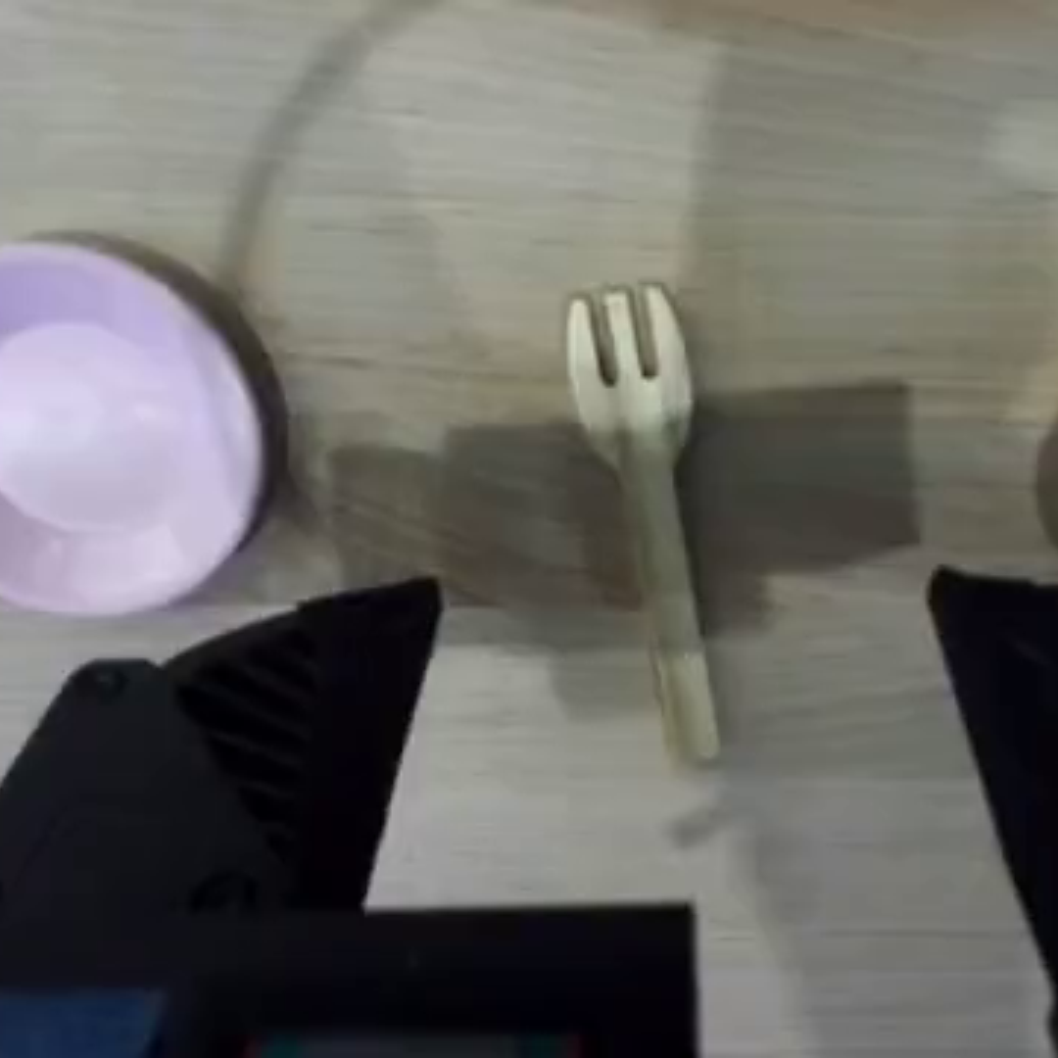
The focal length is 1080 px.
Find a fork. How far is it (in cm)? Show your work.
Location: (648, 504)
Edge pixels: (612, 285), (708, 763)
Span in pixels = √((708 - 612)² + (763 - 285)²) = 488 px
True span ≈ 11.4 cm
Depth = focal length × true span / span in pixels = 1080 × 11.4 / 488 = 25.2 cm
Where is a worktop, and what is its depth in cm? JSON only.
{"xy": [900, 119], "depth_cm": 21.9}
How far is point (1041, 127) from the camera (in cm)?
22.1
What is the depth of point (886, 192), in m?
0.224
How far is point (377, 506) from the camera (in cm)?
24.0
